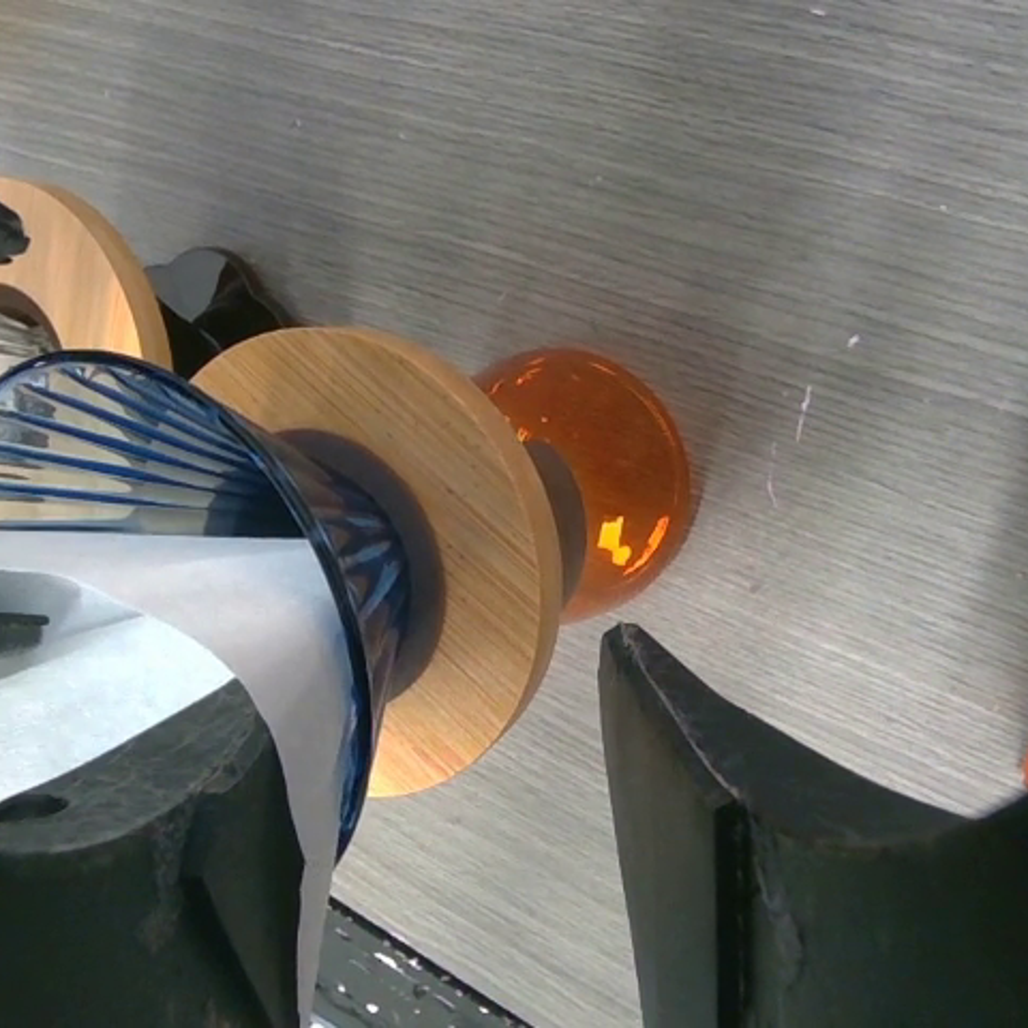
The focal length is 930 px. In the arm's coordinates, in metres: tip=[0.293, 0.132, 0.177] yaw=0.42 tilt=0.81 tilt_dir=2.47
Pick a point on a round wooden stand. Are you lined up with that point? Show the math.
Round wooden stand: at (71, 283)
Going straight down, the gripper lands at: (534, 602)
Gap right in the image ≈ -0.166 m
Gap up in the image ≈ 0.067 m
Image right, in the arm's axes = (cos(yaw), sin(yaw)) = (cos(0.42), sin(0.42)) = (0.913, 0.408)
Image up, in the arm's axes = (-sin(yaw), cos(yaw)) = (-0.408, 0.913)
Move = gap right * image right + gap up * image up = -0.166 * (0.913, 0.408) + 0.067 * (-0.408, 0.913) = (-0.179, -0.007) m
Target = tip + move = (0.293, 0.132) + (-0.179, -0.007) = (0.114, 0.125) m
Length of the move = sqrt((-0.179)^2 + (-0.007)^2) = 0.179 m
Lined up (within 0.02 m)? 0.179 >= 0.02, so no
